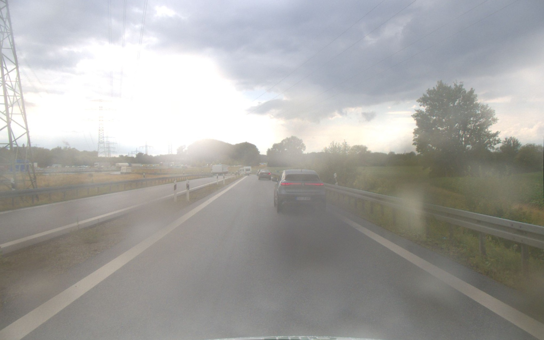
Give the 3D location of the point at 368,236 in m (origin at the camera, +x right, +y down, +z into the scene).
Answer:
(2.15, 1.53, 10.68)

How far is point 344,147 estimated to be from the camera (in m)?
38.9

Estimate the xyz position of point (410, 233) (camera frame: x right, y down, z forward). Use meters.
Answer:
(3.26, 1.53, 11.09)

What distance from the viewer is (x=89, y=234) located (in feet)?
36.5

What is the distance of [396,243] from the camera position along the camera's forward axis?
9.57 m

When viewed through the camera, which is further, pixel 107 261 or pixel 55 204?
pixel 55 204

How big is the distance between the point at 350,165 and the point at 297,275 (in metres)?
33.3

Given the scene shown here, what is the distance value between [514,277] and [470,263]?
97cm

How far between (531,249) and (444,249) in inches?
95.1

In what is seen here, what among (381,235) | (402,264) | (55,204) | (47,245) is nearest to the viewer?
(402,264)

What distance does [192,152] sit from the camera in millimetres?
22821

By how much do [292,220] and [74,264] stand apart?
8.41 meters

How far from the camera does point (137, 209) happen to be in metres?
18.1

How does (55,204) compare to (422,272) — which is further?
(55,204)

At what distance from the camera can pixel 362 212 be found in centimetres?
1626

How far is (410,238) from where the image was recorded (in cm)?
1043

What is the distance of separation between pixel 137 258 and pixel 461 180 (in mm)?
9702

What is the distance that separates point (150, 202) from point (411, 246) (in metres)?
15.4

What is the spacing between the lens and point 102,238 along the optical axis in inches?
401

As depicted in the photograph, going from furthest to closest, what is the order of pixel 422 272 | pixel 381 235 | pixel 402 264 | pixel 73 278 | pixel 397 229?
pixel 397 229, pixel 381 235, pixel 402 264, pixel 422 272, pixel 73 278

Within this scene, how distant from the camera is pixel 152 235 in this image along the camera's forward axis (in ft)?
33.5

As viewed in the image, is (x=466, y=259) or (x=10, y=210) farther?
(x=10, y=210)

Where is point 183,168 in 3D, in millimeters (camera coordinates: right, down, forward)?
(-4589, 46, 22501)
